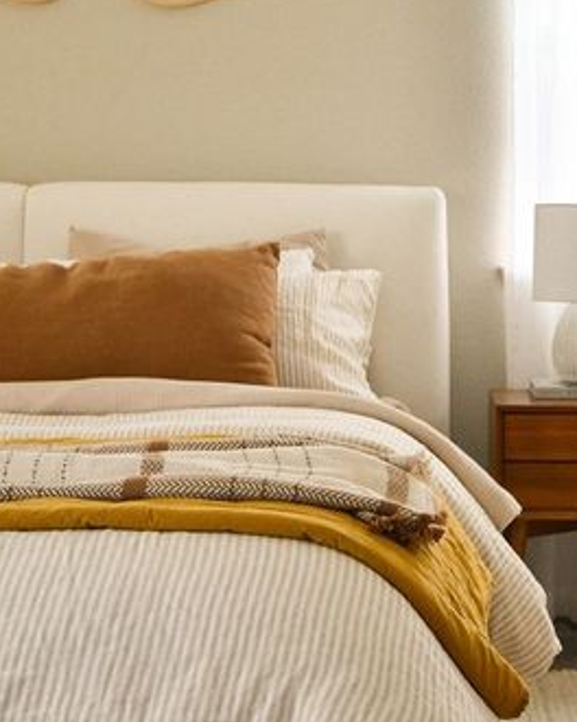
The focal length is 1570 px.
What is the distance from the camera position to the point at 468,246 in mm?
4007

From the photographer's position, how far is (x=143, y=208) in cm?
384

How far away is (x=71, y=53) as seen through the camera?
158 inches

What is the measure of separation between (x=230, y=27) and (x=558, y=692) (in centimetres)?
184

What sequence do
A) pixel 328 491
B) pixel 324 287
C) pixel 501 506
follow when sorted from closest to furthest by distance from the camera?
pixel 328 491 → pixel 501 506 → pixel 324 287

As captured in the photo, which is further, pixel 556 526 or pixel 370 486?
pixel 556 526

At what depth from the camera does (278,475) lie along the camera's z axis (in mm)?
2046

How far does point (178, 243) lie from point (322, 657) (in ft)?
7.24

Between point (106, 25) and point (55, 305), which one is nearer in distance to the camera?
point (55, 305)

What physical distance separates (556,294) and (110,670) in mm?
2085

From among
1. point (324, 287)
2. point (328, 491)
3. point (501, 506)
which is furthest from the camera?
point (324, 287)

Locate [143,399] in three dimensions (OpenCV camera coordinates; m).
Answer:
(-0.27, 0.07, 2.96)

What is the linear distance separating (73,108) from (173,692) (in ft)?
8.36

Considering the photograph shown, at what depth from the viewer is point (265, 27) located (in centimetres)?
399

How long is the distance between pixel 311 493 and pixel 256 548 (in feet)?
0.56

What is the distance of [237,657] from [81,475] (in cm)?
43

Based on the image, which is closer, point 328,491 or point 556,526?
point 328,491

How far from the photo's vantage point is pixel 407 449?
2.73 m

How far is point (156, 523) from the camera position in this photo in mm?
1896

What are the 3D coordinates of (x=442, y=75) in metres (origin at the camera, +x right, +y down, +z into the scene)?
(0.39, -0.73, 3.98)

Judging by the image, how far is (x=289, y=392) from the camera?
9.79 feet

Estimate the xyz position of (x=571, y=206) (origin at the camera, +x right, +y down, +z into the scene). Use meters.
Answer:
(0.65, -0.35, 3.56)

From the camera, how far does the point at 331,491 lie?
2.01 metres
